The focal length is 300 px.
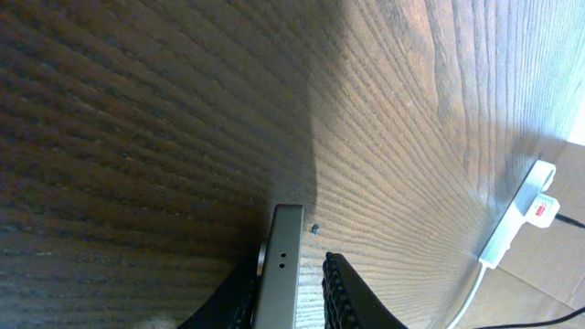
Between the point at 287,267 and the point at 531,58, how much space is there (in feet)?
0.865

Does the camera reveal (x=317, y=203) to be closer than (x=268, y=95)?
No

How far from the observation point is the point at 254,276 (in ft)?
0.259

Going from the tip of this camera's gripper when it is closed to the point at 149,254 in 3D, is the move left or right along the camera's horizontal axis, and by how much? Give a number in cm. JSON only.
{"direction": "left", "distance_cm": 3.3}

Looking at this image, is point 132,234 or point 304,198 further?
point 304,198

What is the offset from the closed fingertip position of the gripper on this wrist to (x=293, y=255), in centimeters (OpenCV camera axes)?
(0.1, -1.0, -1.7)

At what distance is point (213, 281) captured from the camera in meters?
0.087

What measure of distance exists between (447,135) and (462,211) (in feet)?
0.471

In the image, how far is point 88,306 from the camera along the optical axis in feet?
0.209

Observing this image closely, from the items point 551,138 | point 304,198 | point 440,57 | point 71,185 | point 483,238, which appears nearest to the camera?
point 71,185

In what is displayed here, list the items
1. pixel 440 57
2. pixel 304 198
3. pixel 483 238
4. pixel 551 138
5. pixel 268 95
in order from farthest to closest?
1. pixel 551 138
2. pixel 483 238
3. pixel 440 57
4. pixel 304 198
5. pixel 268 95

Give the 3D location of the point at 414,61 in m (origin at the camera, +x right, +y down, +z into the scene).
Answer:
(0.046, -0.040, 0.113)

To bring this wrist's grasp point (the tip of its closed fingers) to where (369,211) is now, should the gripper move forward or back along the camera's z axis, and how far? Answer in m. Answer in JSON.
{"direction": "forward", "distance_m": 0.045}

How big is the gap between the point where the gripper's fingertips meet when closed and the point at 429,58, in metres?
0.098

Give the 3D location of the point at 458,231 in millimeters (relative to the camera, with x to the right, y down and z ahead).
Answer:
(171, 70, 309)

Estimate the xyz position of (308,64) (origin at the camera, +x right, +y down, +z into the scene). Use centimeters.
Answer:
(0.4, -2.6, 7.8)

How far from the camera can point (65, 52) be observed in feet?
0.146

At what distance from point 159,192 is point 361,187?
84 millimetres

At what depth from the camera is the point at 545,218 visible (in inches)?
19.12

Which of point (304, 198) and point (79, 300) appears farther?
point (304, 198)

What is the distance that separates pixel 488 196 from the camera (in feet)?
1.138

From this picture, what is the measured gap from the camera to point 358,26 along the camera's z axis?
85 millimetres

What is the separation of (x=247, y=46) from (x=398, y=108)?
76 mm

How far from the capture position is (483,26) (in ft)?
0.469

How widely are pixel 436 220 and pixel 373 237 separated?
103mm

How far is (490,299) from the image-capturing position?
2.660ft

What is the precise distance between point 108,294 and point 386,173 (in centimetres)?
11.1
